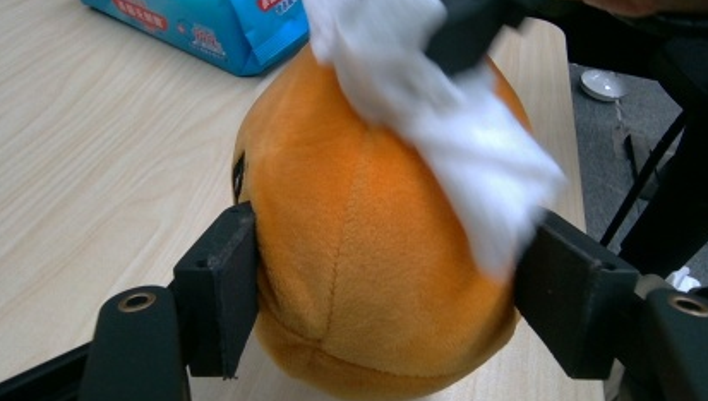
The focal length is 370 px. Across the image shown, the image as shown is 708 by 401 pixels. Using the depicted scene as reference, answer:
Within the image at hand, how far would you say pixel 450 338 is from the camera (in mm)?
77

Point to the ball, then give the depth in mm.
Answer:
(366, 251), 73 mm

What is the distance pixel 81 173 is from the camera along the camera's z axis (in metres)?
0.217

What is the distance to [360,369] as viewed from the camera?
7.7cm

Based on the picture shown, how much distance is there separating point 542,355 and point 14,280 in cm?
25.2

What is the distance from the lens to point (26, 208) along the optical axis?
0.659 feet

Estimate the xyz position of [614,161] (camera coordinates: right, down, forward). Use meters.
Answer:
(0.832, -0.124, 1.186)

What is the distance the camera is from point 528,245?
0.267 feet

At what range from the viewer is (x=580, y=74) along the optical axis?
1455 millimetres

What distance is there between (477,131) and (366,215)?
0.026 meters

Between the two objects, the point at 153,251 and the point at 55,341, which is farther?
the point at 153,251

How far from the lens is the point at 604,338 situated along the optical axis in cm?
6.2

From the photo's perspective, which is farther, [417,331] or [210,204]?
[210,204]

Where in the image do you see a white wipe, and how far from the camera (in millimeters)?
(451, 122), 69 millimeters

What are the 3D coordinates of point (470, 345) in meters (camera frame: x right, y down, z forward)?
(0.025, 0.031, 0.079)

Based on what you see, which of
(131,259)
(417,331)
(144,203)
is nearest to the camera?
(417,331)

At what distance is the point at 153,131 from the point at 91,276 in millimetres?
104

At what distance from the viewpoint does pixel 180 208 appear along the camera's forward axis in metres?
0.208

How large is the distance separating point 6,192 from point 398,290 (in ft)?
0.803
